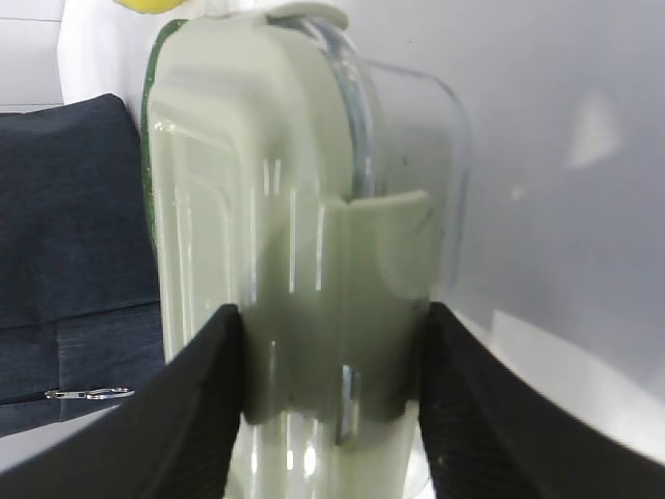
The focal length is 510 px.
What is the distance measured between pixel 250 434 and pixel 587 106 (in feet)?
0.337

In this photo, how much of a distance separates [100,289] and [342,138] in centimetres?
29.0

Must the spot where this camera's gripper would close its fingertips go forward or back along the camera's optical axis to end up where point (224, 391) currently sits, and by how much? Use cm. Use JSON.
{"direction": "back", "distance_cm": 2.7}

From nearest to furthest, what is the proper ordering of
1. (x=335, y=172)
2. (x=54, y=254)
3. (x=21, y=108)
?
1. (x=335, y=172)
2. (x=54, y=254)
3. (x=21, y=108)

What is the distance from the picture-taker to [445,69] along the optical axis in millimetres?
139

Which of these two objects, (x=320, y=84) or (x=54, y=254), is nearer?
(x=320, y=84)

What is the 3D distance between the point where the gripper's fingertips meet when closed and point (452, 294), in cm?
4.5

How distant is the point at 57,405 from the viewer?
0.343m

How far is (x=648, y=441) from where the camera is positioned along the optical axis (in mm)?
102

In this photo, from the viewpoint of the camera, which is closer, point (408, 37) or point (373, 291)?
point (373, 291)

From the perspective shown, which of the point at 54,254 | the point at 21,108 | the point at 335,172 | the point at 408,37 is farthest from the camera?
the point at 21,108

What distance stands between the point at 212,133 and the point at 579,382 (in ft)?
0.328

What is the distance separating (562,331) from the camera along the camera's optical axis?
0.117 m

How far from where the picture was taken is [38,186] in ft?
1.159

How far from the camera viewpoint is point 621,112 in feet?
0.330

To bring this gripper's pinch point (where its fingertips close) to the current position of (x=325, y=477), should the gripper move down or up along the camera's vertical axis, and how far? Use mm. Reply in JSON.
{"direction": "down", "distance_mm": 27}

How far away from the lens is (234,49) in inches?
4.38

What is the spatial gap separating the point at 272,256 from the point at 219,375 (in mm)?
24

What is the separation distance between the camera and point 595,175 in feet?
0.349

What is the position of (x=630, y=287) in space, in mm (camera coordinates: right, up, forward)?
(59, -11, 103)

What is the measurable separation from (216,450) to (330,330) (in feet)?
0.095

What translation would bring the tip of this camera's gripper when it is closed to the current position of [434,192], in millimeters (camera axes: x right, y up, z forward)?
(30, 37, 28)

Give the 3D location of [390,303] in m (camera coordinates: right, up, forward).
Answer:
(0.011, -0.014, 0.100)

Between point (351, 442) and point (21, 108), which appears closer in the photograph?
point (351, 442)

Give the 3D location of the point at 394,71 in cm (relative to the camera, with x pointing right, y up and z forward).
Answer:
(1.8, 4.9, 15.7)

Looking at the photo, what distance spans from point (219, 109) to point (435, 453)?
3.34 inches

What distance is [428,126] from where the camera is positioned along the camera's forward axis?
0.487 feet
